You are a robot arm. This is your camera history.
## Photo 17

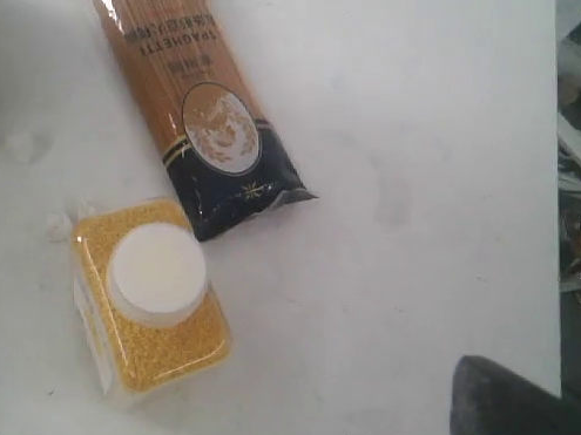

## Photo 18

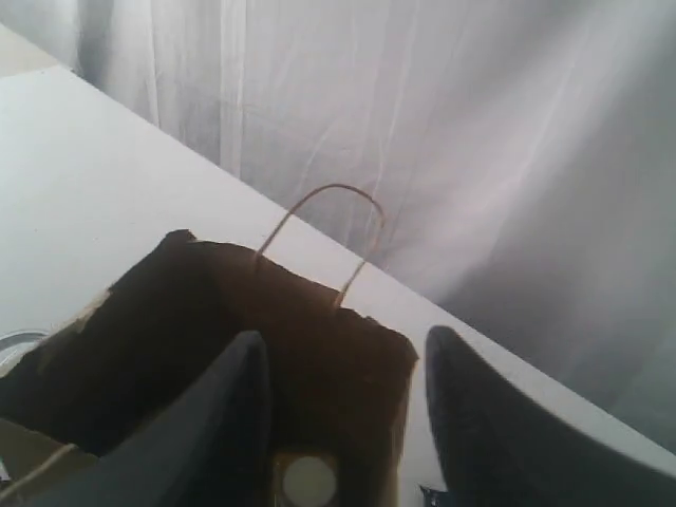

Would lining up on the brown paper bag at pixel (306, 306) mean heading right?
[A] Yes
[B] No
B
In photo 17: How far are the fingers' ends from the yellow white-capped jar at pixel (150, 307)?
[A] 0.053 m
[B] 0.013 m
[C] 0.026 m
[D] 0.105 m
D
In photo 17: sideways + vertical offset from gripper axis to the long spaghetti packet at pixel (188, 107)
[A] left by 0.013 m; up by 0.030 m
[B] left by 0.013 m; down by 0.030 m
A
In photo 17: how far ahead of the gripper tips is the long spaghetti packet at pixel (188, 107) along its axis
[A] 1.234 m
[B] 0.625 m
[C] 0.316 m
C
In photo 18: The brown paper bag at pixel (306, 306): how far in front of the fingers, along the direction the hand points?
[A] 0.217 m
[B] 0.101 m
A
